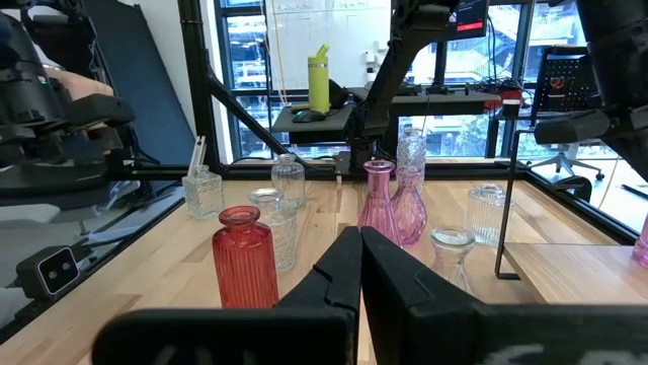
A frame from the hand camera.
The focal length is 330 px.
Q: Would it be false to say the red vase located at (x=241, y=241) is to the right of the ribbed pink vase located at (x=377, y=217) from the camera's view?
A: Yes.
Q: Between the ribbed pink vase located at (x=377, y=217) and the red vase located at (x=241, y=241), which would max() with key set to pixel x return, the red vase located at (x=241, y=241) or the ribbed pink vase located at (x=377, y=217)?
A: The ribbed pink vase.
